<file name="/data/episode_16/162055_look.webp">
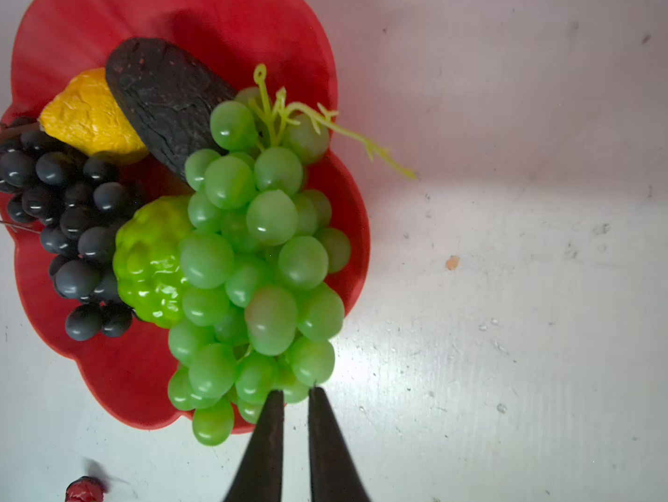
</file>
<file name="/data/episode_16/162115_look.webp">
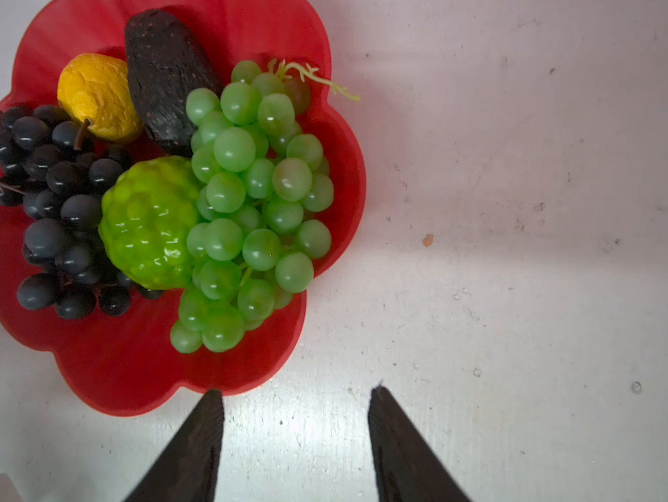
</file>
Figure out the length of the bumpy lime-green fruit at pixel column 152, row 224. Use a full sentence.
Measured along its longest side, the bumpy lime-green fruit at pixel column 152, row 224 is about 0.064 metres.
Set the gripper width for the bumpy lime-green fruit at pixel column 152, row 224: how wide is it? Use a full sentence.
A gripper closing on the bumpy lime-green fruit at pixel column 152, row 224 needs an opening of about 0.046 metres.
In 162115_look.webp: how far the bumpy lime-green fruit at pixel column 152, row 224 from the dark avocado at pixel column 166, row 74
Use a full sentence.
Measured point to point, the bumpy lime-green fruit at pixel column 152, row 224 and the dark avocado at pixel column 166, row 74 are 0.081 metres apart.
